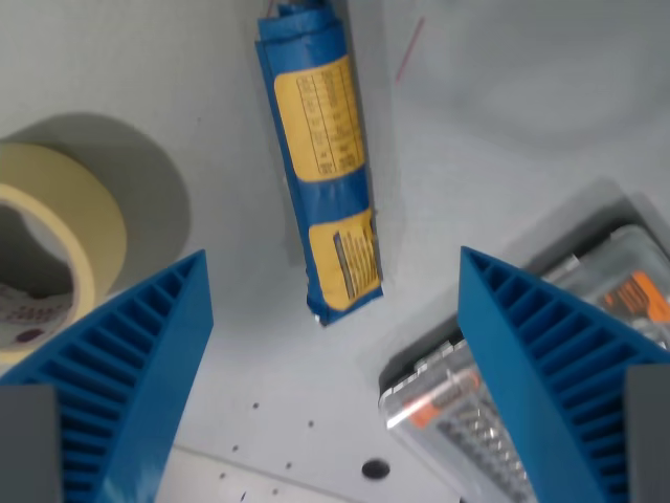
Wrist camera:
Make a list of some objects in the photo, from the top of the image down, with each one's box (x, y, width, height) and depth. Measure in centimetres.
- blue battery pack: [256, 1, 126, 324], 26.5 cm
- masking tape roll: [0, 144, 127, 219], 28.4 cm
- clear plastic case: [380, 225, 290, 278], 36.0 cm

